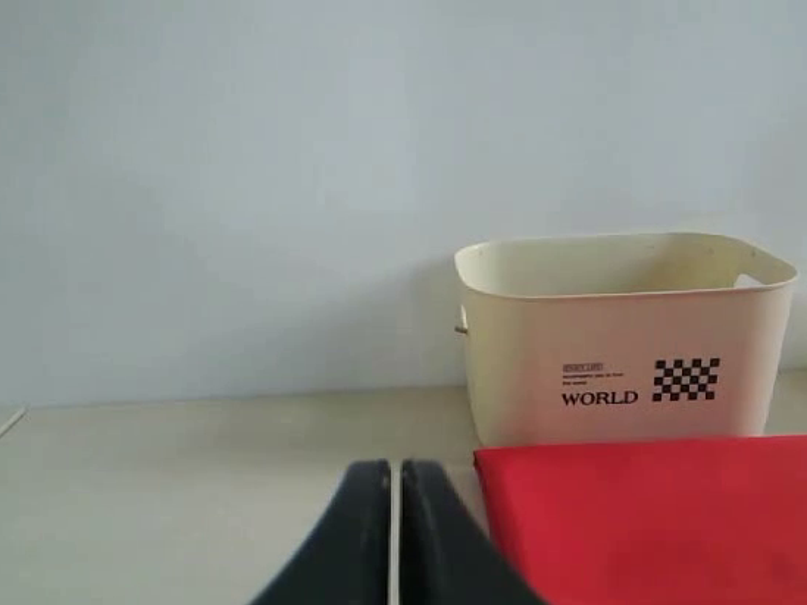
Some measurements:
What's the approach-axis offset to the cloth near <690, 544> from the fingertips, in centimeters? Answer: 26.8 centimeters
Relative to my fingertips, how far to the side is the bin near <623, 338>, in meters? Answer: Right 0.167 meters
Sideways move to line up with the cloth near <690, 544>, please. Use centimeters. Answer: Right 18.0 centimeters
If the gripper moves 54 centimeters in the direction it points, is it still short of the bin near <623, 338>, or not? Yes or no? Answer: No
